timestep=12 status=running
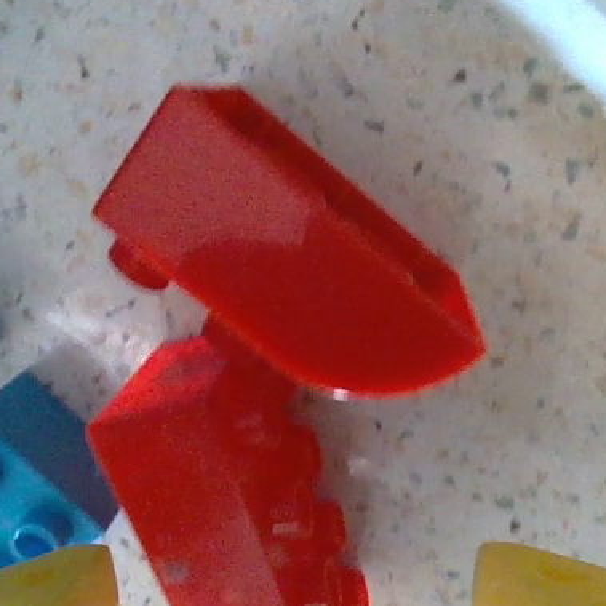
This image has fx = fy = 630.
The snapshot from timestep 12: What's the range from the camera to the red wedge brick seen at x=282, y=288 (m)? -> 0.075 metres
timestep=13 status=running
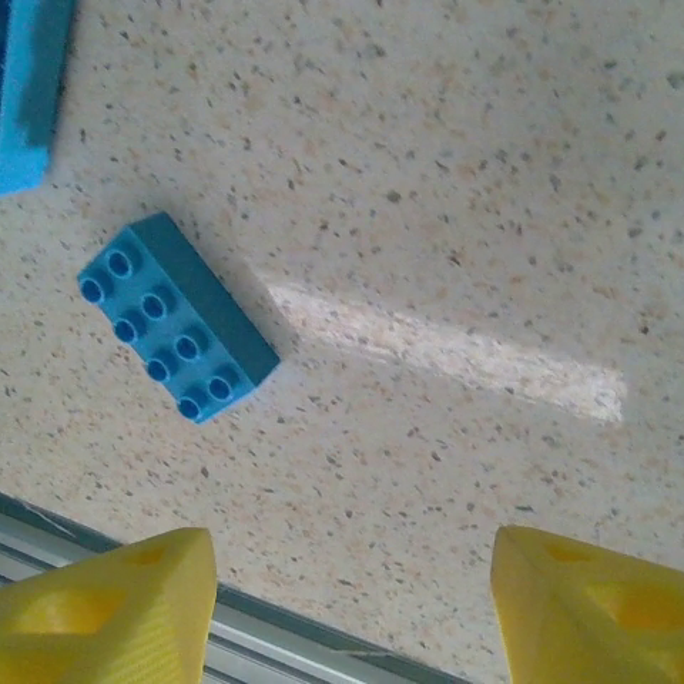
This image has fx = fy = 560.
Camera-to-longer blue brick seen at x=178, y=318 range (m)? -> 0.173 metres
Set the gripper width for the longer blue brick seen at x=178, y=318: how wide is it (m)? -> 0.036 metres
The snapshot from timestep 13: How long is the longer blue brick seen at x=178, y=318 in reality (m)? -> 0.062 metres
